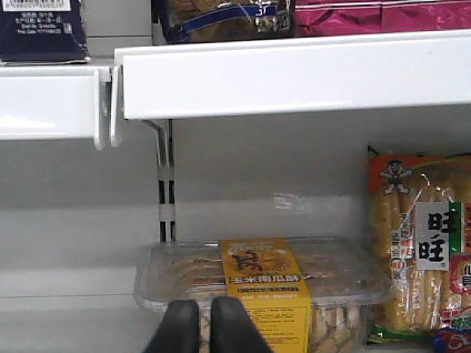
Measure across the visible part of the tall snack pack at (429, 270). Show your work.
Actual span ≈ 18.0 cm
Opposite edges: (429, 333), (430, 156)
Span in pixels = √((430 − 429)² + (333 − 156)²) = 177 px
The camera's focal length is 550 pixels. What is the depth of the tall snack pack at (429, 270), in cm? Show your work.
Depth = focal length × actual span ÷ span in pixels = 550 × 18.0 ÷ 177 = 55.9 cm
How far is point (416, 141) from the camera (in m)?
0.598
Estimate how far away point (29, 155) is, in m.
0.608
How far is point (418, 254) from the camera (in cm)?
55.9
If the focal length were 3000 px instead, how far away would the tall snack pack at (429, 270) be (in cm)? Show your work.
Depth = focal length × actual span ÷ span in pixels = 3000 × 18.0 ÷ 177 = 305.1 cm
